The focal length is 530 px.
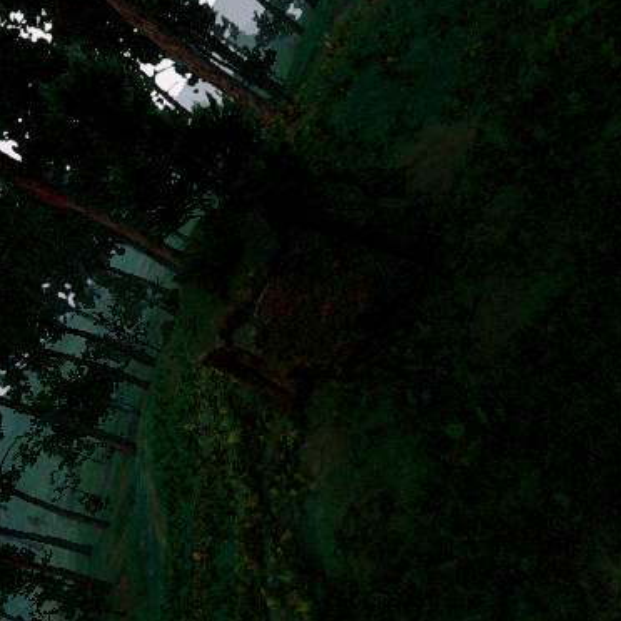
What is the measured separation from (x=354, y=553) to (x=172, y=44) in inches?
734

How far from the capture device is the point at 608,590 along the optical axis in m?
4.60

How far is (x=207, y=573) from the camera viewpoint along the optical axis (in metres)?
24.7

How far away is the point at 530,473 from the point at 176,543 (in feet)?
102

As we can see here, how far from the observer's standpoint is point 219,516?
24.4 m

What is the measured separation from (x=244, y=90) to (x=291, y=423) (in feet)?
49.7

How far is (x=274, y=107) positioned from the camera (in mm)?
20392

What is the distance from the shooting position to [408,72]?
1598 cm

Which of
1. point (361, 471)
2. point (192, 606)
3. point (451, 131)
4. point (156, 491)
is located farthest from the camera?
point (156, 491)

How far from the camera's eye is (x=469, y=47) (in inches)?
608

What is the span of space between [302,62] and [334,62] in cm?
3873

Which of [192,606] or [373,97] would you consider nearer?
[373,97]

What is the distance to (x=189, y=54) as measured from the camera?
1933cm

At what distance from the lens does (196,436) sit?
32228 millimetres

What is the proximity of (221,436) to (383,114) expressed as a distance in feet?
53.5

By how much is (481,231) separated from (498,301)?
1.85 m

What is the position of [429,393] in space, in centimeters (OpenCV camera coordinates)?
(171, 114, 762)

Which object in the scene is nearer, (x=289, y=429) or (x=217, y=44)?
(x=289, y=429)

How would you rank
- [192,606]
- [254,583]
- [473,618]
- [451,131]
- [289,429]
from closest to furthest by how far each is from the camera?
[473,618] → [289,429] → [254,583] → [451,131] → [192,606]

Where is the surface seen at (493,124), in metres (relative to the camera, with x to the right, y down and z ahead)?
(3.85, -3.94, 10.81)

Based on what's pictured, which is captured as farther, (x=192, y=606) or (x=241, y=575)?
(x=192, y=606)

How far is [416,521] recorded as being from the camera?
6356 mm

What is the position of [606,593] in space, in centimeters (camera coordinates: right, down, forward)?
(253, 238, 461)
